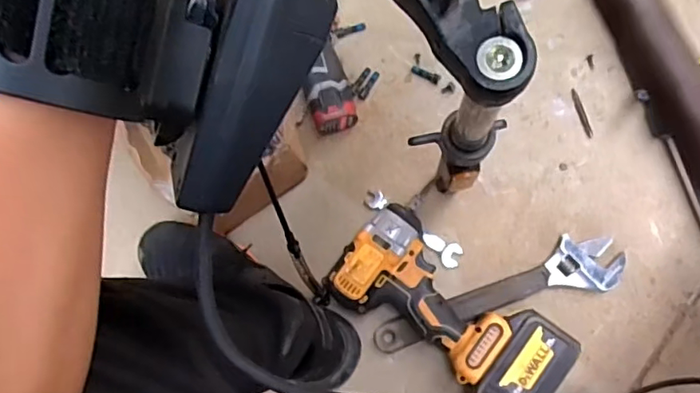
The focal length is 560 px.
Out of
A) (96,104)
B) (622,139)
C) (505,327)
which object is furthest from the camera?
(622,139)

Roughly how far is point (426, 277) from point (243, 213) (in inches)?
9.23

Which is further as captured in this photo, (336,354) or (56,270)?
(336,354)

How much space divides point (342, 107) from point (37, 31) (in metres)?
0.541

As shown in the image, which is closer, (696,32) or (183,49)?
(183,49)

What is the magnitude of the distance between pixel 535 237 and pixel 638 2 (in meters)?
0.462

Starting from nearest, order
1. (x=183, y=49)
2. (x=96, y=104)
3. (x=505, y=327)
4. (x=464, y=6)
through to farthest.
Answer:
(x=96, y=104) → (x=183, y=49) → (x=464, y=6) → (x=505, y=327)

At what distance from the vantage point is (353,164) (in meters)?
0.677

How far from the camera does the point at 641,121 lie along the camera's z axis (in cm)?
64.3

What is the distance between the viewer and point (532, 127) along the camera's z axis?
2.167ft

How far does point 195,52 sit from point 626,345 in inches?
24.21

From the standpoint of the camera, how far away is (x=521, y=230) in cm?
63.7

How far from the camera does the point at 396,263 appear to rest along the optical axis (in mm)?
595

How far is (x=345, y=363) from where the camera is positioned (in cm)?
59.9

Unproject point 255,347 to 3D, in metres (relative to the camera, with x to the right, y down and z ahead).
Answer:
(-0.070, 0.113, 0.416)

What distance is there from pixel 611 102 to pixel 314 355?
0.448m

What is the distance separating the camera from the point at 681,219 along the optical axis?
0.615 m

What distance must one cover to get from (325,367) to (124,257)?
0.281 metres

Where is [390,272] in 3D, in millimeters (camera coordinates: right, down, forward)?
(45, 82, 596)

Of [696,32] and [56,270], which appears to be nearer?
[56,270]

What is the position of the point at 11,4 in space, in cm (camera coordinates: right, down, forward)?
(-5.9, -3.3, 10.7)

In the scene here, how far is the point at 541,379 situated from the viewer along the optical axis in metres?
0.538

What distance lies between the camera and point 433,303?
1.937 feet
